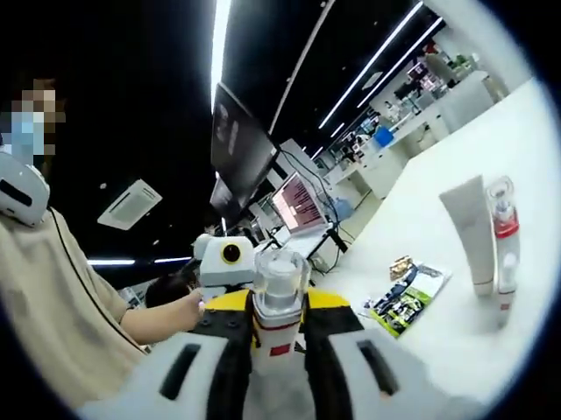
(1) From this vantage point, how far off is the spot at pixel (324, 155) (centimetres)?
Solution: 503.6 centimetres
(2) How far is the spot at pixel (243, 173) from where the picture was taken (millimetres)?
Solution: 756 millimetres
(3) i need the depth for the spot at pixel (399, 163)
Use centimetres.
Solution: 218.9 centimetres
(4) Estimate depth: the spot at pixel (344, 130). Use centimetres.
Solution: 489.4 centimetres
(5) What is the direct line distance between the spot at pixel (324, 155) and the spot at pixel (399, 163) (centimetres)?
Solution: 301.1 centimetres
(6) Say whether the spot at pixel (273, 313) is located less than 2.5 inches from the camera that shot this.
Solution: no
